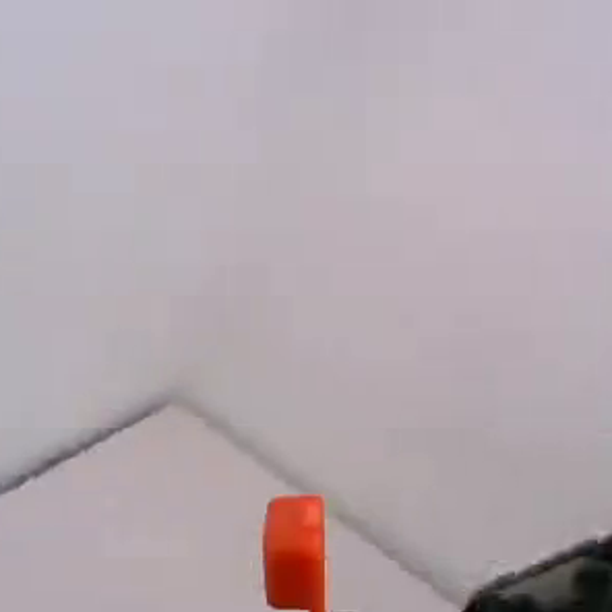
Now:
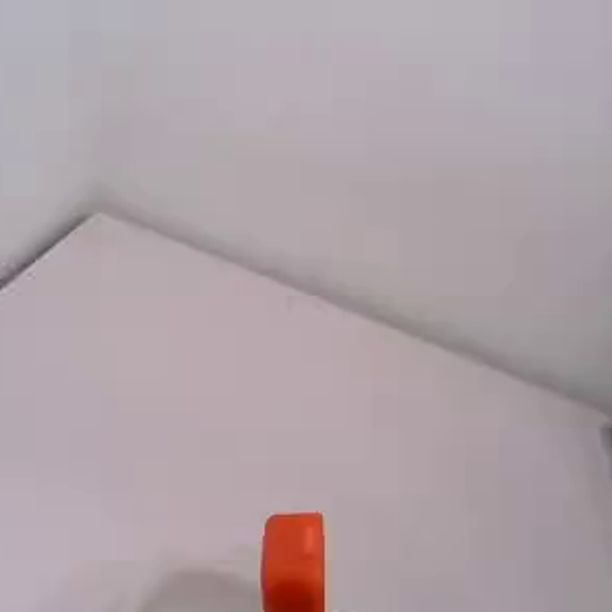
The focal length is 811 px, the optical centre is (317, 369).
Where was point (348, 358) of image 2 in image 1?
[359, 598]
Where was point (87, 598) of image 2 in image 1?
out of view
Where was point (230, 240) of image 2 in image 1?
[282, 456]
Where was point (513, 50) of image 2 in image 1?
[569, 351]
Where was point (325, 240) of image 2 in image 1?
[368, 477]
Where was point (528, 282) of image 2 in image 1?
hidden
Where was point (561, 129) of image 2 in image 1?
[604, 430]
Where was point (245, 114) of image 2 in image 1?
[318, 351]
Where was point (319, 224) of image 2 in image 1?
[365, 461]
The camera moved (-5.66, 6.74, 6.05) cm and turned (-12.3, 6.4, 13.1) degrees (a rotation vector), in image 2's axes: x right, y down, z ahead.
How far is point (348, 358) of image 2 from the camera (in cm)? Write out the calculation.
In image 1: (359, 598)
Lens distortion: small
Corrected for the turn = (359, 598) rotated by (12.3, -6.4, -13.1) degrees = (298, 415)
Shift in y = 415 - 358 = 57 px
Pixels from centre = 415 - 369 = 46 px
Depth = (focal length * move down - pixels from centre * move ahead) / shift = (811 * 6.74 - 46 * 6.05) / 57 = (5466.14 - 278.3) / 57 = 5187.84 / 57 = 91.0 cm
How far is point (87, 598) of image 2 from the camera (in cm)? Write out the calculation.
In image 1: out of view, so can't triangulate
Estimated depth: about 53.2 cm
